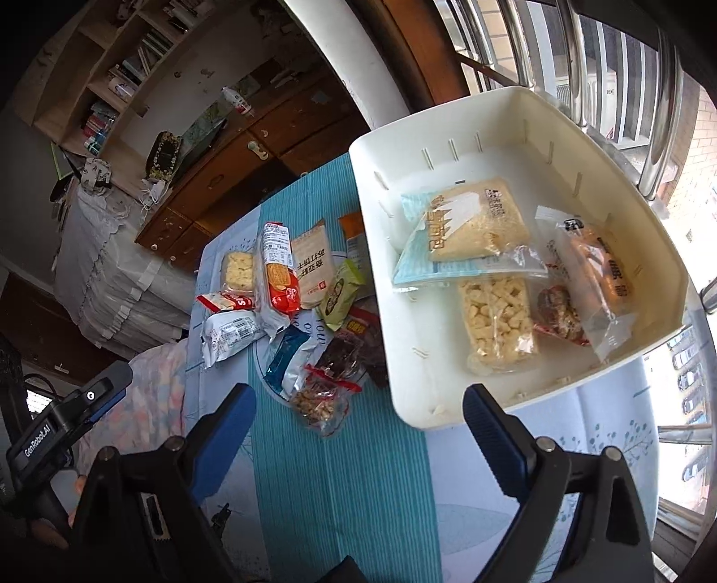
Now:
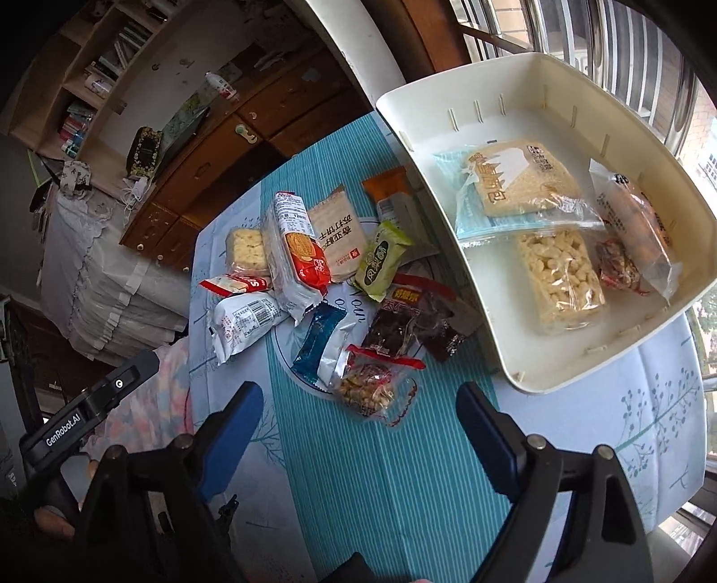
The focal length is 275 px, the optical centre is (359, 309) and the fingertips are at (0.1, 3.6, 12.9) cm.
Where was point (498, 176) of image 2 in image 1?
[445, 223]
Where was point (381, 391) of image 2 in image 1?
[323, 405]
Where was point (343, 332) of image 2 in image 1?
[305, 353]
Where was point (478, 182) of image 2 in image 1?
[424, 229]
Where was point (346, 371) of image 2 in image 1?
[304, 385]
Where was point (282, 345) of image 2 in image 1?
[261, 357]
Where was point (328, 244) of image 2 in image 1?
[303, 274]
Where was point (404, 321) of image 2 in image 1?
[350, 350]
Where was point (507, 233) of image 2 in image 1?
[442, 280]
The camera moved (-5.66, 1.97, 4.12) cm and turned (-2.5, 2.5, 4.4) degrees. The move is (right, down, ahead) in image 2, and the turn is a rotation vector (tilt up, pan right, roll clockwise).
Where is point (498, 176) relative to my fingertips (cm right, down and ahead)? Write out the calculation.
In image 1: (445, 223)
Lens distortion: too large to triangulate
Depth ≈ 19.2 cm
Right of the camera ≈ 11.9 cm
Down from the camera ≈ -11.4 cm
Offset = (right, down, depth) - fingertips = (11.9, -11.4, 19.2) - (0.1, 3.6, 12.9) = (11.8, -15.0, 6.3) cm
Between the fingers? no
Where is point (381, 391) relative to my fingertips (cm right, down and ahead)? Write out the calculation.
In image 1: (323, 405)
Lens distortion: small
Without the rotation = (323, 405) rotated by (2.5, -2.5, -4.4) degrees = (318, 395)
Shift in x = 318 - 381 = -63 px
Pixels from centre = 318 - 359 = -41 px
Depth = (focal length × move right - pixels from centre × move ahead) / shift = (275 × (-5.66) - (-41) × 4.12) / (-63) = (-1556.5 - (-168.92)) / (-63) = -1387.58 / (-63) = 22.0 cm
Right of the camera ≈ 1.8 cm
Down from the camera ≈ 6.8 cm
Offset = (right, down, depth) - fingertips = (1.8, 6.8, 22.0) - (0.1, 3.6, 12.9) = (1.7, 3.2, 9.1) cm
Between the fingers? no
